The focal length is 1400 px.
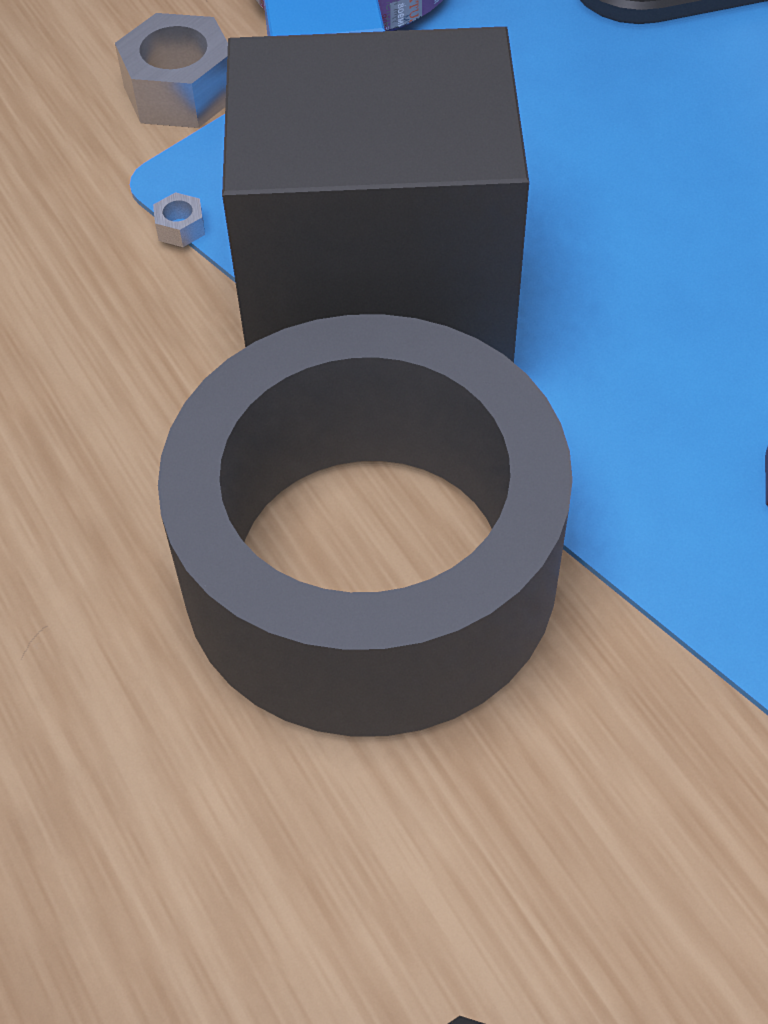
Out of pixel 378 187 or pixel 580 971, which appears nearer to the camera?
pixel 580 971

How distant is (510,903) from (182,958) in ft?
0.27

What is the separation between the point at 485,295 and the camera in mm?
406

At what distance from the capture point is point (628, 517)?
0.41 m

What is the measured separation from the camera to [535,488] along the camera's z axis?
1.186 ft

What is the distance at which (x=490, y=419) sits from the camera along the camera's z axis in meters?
0.38

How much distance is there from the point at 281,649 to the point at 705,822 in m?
0.12

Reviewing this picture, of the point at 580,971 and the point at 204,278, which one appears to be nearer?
the point at 580,971

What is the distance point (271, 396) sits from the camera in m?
0.39

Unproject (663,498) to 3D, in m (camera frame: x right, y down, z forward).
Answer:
(0.083, -0.004, 0.417)

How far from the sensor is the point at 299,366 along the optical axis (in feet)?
1.27

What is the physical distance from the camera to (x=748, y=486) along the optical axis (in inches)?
16.51

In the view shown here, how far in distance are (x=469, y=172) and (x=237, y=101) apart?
7.0cm

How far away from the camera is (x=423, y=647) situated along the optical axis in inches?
13.34

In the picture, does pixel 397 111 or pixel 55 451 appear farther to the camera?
pixel 55 451

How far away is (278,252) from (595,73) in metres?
0.20

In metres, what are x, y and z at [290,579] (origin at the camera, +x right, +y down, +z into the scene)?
(-0.023, 0.017, 0.347)

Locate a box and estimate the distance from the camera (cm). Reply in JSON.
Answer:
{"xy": [376, 179], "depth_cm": 37.2}
